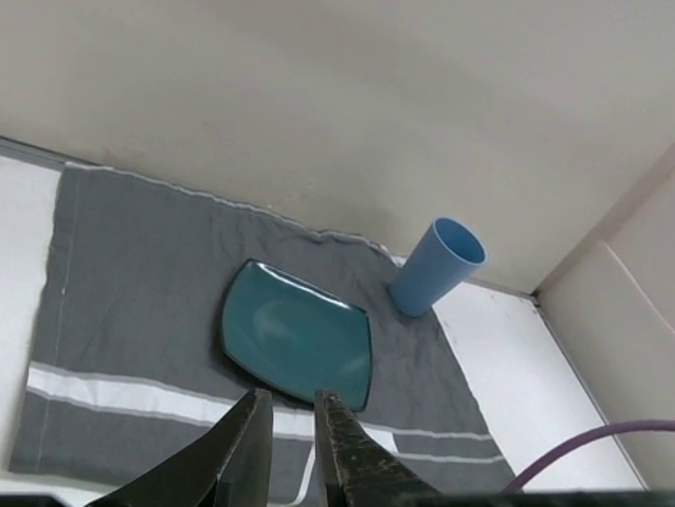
### Determine whether the blue cup at (449, 251) is narrower than 1 inch. True or false?
False.

### Please estimate the real-world length of the blue cup at (449, 251), taking its longest visible dimension. In inches, please. Round it.
Approx. 6 inches.

### Quick check: how far is the plate at (290, 333) from the blue cup at (449, 251)? In inches, please. Round it.
Approx. 9 inches.

